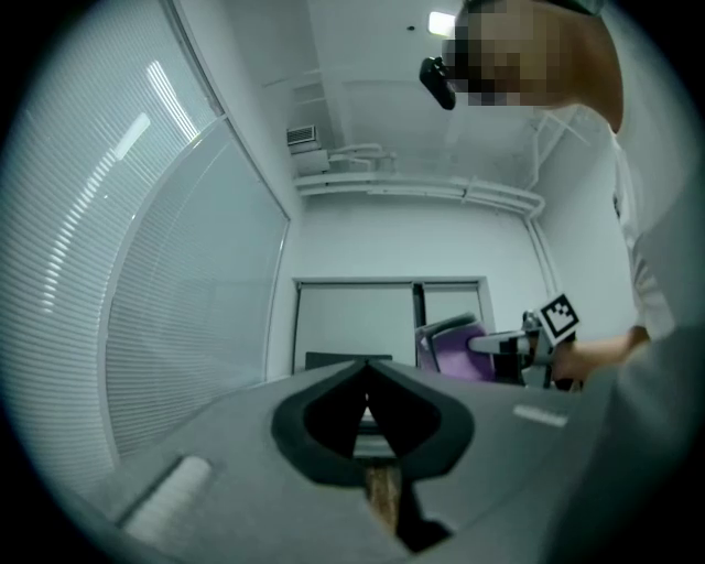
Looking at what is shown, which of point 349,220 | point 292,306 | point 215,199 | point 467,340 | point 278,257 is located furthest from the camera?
point 349,220

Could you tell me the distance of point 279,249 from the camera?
1.725 m

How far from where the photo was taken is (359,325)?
1.859 metres

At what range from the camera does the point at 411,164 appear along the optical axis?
2.117 metres

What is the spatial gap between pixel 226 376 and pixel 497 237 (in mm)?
3424

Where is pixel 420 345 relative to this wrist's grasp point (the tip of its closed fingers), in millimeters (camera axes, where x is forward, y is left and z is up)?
(192, -115, -79)

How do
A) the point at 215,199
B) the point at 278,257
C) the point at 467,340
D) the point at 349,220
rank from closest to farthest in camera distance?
the point at 467,340 < the point at 215,199 < the point at 278,257 < the point at 349,220

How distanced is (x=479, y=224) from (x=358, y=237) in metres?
1.803

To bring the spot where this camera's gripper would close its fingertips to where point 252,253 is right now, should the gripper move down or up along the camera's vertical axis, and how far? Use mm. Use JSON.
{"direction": "up", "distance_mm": 267}

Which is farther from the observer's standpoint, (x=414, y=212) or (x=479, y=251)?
(x=414, y=212)

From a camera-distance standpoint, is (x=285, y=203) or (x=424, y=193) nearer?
(x=285, y=203)

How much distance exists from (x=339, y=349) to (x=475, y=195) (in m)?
2.709

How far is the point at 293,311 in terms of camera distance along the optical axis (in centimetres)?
198.5

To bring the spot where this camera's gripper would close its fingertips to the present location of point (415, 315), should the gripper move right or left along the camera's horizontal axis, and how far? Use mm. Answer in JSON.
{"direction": "right", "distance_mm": 681}

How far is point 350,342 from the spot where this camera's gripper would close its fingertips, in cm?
181.3

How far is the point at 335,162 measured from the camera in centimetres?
202.6

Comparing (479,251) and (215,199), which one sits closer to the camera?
(215,199)

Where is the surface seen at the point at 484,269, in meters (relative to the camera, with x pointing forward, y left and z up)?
(1.801, -1.596, 0.112)

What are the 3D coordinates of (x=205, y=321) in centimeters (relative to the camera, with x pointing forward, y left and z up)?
(82.0, 96.4, -27.3)

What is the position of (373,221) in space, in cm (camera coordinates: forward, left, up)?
(218.0, -22.3, 76.5)

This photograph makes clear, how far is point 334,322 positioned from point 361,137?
2508 millimetres

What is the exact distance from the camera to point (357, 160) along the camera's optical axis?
183.9 cm

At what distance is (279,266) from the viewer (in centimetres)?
170.3

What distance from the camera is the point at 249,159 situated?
1104 millimetres

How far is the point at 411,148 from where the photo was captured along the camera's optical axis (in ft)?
6.326

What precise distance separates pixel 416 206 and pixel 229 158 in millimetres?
2272

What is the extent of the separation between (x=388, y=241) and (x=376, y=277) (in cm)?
50.2
